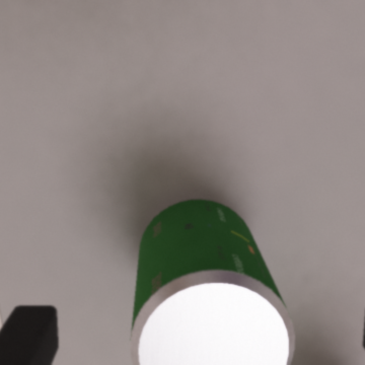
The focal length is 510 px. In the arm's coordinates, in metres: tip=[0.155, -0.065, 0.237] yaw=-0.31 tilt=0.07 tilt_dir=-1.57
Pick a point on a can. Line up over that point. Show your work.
Can: at (206, 293)
Going straight down, the gripper lands at: (180, 157)
Gap right in the picture ≈ 0.007 m
Gap up in the picture ≈ -0.035 m
Picture right, in the arm's axes = (cos(yaw), sin(yaw)) = (cos(-0.31), sin(-0.31)) = (0.952, -0.305)
Picture up, in the arm's axes = (-sin(yaw), cos(yaw)) = (0.305, 0.952)
Move = gap right × picture right + gap up × picture up = 0.007 × (0.952, -0.305) + (-0.035) × (0.305, 0.952) = (-0.004, -0.035) m
Target = tip + move = (0.155, -0.065) + (-0.004, -0.035) = (0.151, -0.100) m
Length of the move = √((-0.004)² + (-0.035)²) = 0.035 m
Lined up before the move (within 0.02 m)? 0.035 ≥ 0.02, so no
